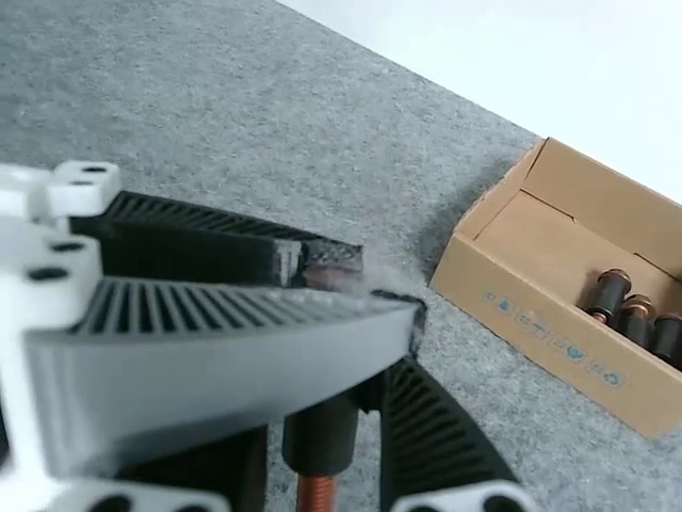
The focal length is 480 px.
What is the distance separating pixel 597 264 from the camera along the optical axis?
0.35 m

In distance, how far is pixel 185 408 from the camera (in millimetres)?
72

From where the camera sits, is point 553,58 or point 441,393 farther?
point 553,58

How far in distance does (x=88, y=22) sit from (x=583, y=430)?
0.55 m

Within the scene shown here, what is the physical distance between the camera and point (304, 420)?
12.0 cm

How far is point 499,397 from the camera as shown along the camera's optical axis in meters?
0.26

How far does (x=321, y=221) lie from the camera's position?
335 millimetres

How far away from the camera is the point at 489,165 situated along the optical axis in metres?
0.42

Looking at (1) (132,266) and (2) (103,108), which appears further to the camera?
(2) (103,108)

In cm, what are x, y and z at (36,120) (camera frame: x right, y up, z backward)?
(-23.6, 10.1, -35.8)

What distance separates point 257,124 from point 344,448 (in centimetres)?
33.0

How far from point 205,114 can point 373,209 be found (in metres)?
0.17

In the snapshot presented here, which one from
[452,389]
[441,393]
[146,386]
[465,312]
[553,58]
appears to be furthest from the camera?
[553,58]

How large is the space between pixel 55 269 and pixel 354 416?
80 mm

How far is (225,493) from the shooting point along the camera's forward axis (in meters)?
0.07

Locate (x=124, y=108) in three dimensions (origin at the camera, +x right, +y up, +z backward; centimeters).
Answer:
(-18.4, 11.8, -38.6)

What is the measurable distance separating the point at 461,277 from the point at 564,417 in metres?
0.09

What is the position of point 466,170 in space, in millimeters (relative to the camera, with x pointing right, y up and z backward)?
(96, 74, -413)

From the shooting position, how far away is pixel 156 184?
1.090 feet

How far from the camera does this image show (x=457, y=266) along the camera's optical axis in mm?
281

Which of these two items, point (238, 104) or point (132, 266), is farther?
point (238, 104)

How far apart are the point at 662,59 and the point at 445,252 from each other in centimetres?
25.3

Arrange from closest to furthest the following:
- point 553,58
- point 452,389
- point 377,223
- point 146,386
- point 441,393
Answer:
point 146,386 < point 441,393 < point 452,389 < point 377,223 < point 553,58
